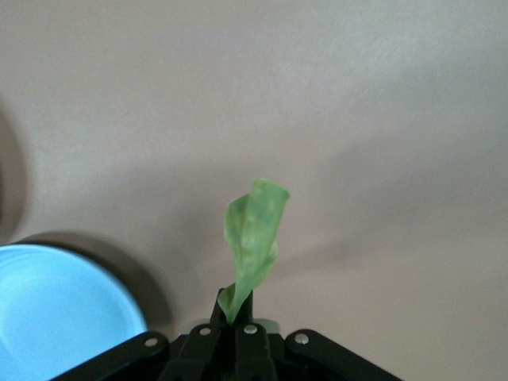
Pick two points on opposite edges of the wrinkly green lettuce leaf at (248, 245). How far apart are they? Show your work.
Actual size ≈ 6.4 cm
Opposite edges: (234, 321), (262, 178)
Apparent size = √((262 - 234)² + (321 - 178)²) = 146 px
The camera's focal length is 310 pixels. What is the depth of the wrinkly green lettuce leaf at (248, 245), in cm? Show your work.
Distance from the camera = focal length × actual size / apparent size = 310 × 6.4 / 146 = 13.6 cm
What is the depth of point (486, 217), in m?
0.271
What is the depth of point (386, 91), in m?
0.249
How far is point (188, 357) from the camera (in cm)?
9.7
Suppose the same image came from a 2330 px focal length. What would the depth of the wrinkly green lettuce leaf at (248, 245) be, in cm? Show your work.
Distance from the camera = focal length × actual size / apparent size = 2330 × 6.4 / 146 = 102.1 cm
